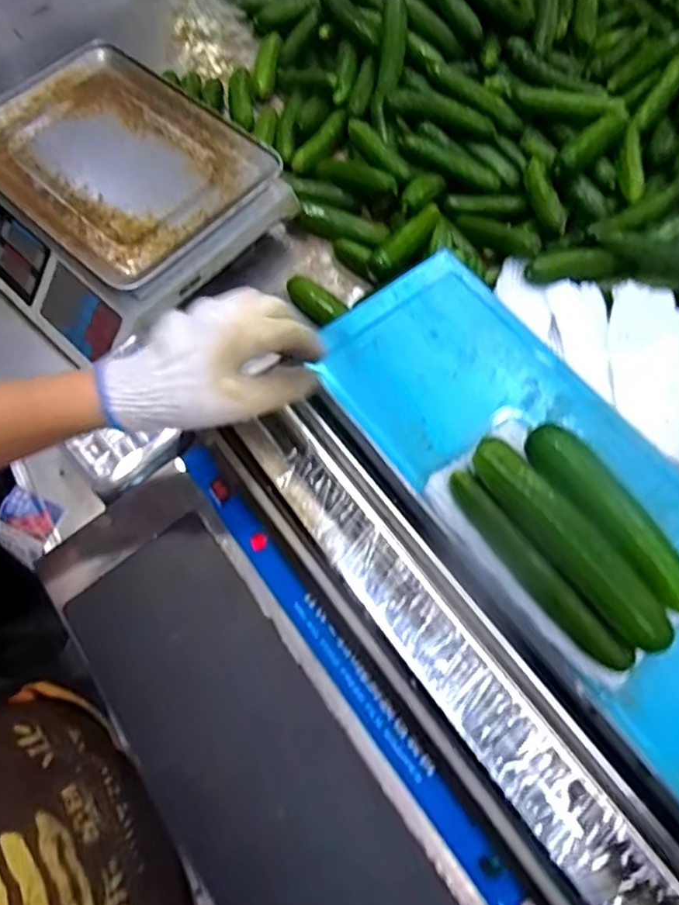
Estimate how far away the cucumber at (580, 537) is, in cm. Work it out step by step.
Edge pixels: (479, 445), (668, 647)
Real size ≈ 16.7 cm
Apparent size = √((668 − 479)² + (647 − 445)²) = 277 px
Focal length ≈ 600 px
Depth = focal length × real size ÷ apparent size = 600 × 16.7 ÷ 277 = 36.2 cm
